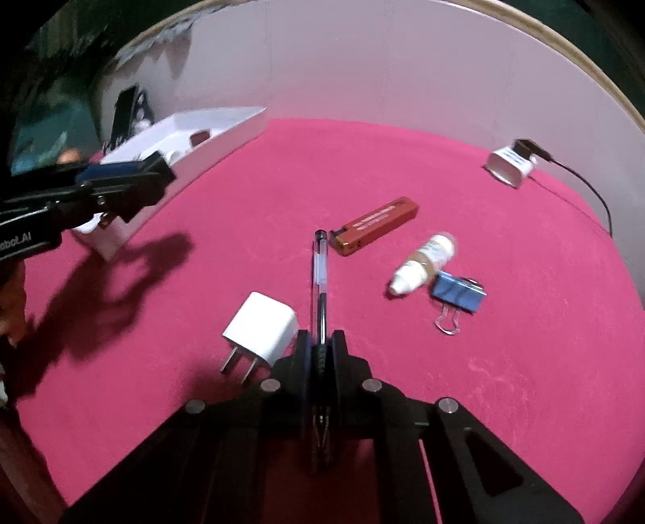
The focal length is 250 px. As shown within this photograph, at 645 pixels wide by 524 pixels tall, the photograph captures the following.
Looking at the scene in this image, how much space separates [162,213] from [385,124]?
0.352 m

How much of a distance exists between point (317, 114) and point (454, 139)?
0.234 metres

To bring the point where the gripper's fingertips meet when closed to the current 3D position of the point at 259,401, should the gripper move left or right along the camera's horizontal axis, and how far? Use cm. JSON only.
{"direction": "left", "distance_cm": 1.9}

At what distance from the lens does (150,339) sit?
0.426ft

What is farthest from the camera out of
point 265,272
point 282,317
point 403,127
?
point 403,127

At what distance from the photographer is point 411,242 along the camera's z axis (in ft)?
0.574

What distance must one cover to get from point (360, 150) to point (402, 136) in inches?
3.77

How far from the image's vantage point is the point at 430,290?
0.485 ft

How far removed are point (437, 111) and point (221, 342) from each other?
41.7 cm

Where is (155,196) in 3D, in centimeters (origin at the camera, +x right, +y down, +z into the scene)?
(-8.9, -4.1, 10.7)

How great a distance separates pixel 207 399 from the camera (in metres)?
0.109

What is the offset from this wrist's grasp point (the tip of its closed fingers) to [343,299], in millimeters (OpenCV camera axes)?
(13, -20, 18)

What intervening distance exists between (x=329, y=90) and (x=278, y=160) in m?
0.187

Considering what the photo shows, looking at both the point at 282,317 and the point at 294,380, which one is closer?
the point at 294,380

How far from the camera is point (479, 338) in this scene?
12.4cm

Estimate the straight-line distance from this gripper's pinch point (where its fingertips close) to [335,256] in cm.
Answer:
6.2

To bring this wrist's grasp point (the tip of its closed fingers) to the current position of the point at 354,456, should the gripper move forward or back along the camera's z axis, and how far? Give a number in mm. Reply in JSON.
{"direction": "back", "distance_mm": 38}

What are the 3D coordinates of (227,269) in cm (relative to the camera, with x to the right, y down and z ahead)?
(-6.4, -0.2, 16.4)

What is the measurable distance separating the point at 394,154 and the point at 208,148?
0.222 m

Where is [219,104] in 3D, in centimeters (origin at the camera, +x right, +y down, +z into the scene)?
(-19.8, -32.9, 37.6)

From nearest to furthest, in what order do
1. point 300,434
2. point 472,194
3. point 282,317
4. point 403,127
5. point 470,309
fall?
point 300,434
point 282,317
point 470,309
point 472,194
point 403,127

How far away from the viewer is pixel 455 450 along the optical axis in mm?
43

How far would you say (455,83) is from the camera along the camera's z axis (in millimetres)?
253

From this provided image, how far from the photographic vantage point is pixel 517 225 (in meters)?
0.189

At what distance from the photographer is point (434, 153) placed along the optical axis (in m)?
0.279

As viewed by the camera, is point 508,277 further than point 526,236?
No

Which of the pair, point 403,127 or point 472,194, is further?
point 403,127
